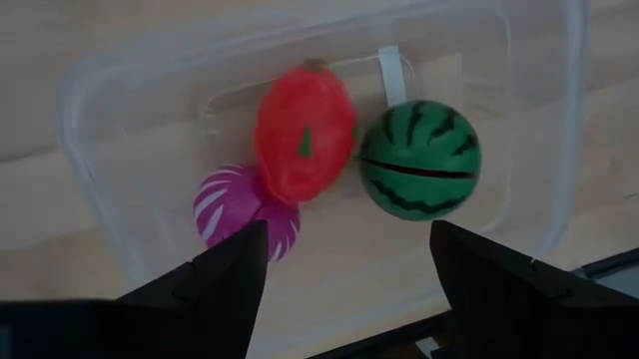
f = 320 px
camera range to the green striped watermelon ball at (x=419, y=159):
14 cm
camera range to the purple striped ball at (x=235, y=208):
15 cm
camera range to the red fruit at (x=304, y=135):
14 cm
camera range to pixel (x=441, y=344):
25 cm
camera range to pixel (x=566, y=179):
24 cm
camera range to pixel (x=141, y=171):
18 cm
larger camera distance pixel (x=570, y=137) or pixel (x=244, y=109):
Pixel (x=570, y=137)
